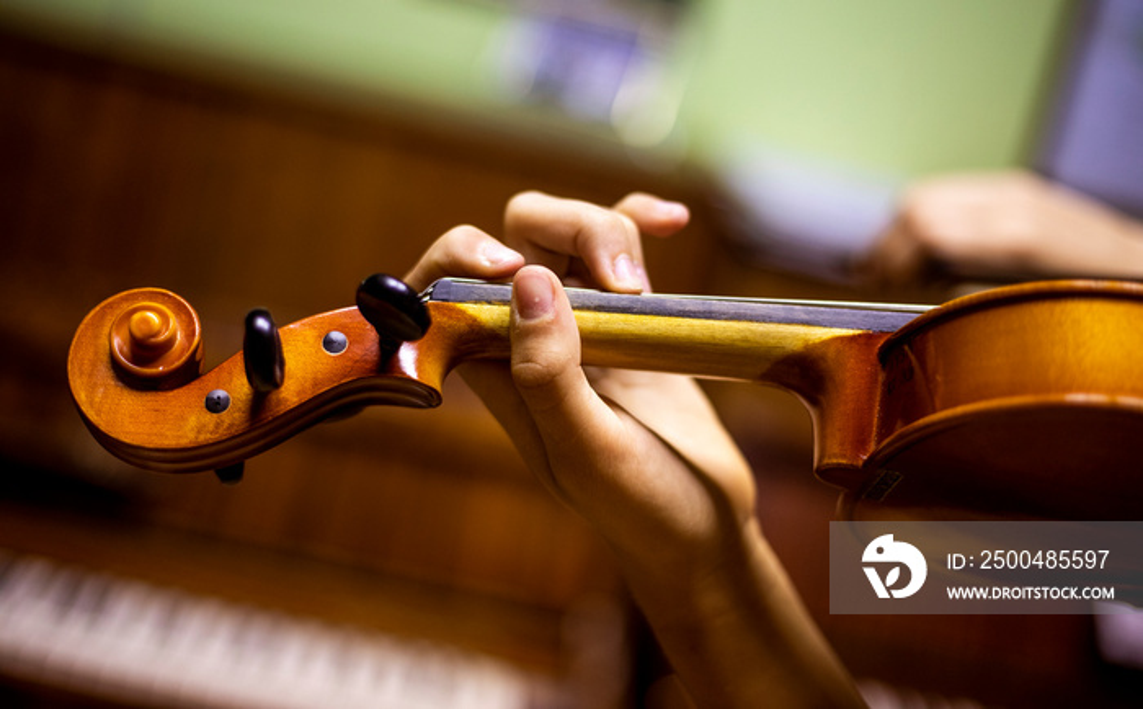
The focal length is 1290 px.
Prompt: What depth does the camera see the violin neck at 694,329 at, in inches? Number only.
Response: 13.6

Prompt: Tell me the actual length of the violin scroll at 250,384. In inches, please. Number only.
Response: 3.9

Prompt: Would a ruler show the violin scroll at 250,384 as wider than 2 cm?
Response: yes

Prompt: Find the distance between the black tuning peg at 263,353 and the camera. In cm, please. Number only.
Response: 32.0

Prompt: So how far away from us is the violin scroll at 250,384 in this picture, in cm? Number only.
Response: 33.7

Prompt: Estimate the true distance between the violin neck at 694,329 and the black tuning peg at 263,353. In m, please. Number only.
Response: 0.113

